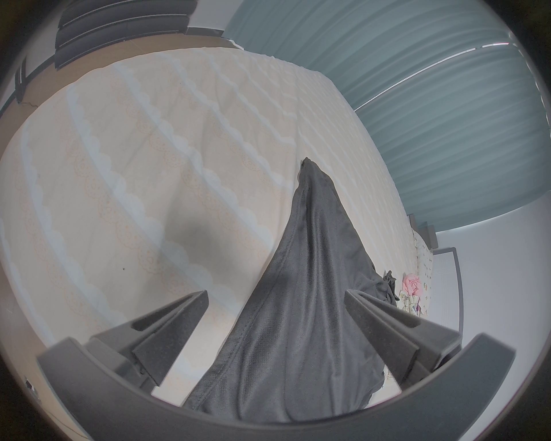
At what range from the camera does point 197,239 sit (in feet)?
0.414

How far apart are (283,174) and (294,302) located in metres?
0.172

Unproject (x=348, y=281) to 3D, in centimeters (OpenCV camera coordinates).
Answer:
(13.0, 10.6, 23.3)

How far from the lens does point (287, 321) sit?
0.495 feet

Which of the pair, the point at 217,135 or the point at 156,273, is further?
the point at 217,135

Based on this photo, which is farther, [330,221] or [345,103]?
[345,103]

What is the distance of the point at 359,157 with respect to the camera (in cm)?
48.3

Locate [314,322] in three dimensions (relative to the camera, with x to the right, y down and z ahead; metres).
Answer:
(0.055, 0.138, 0.174)

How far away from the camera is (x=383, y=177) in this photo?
71.7 cm

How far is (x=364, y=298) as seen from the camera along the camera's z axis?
0.073 meters

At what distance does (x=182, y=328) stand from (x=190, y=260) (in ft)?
0.220

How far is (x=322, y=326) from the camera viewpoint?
181 millimetres

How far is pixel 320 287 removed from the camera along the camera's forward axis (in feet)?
0.634

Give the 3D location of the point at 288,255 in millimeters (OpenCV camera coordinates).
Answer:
(17, 40, 169)

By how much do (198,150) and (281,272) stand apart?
0.535 ft

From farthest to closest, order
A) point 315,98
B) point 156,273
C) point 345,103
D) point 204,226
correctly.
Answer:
point 345,103, point 315,98, point 204,226, point 156,273

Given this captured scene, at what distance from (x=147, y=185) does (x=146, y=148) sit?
0.138ft

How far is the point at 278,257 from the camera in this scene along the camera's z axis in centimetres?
16.1

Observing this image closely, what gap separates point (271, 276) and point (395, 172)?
5.517ft

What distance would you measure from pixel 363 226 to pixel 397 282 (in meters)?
0.429

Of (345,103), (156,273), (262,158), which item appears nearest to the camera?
(156,273)

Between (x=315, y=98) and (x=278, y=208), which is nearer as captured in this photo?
(x=278, y=208)

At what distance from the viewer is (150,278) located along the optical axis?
0.094 m
